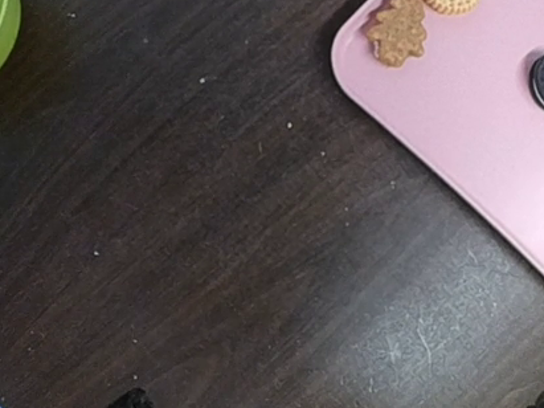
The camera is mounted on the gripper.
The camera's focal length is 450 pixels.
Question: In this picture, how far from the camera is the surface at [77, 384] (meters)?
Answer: 0.278 meters.

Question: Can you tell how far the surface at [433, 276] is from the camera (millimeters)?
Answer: Depth: 281 millimeters.

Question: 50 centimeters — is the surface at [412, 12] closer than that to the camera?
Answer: yes

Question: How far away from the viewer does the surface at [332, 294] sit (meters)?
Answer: 0.280 meters or so.

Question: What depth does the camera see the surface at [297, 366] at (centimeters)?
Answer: Its depth is about 28.0 centimeters.

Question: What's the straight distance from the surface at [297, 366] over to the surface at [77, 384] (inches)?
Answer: roughly 6.1 inches

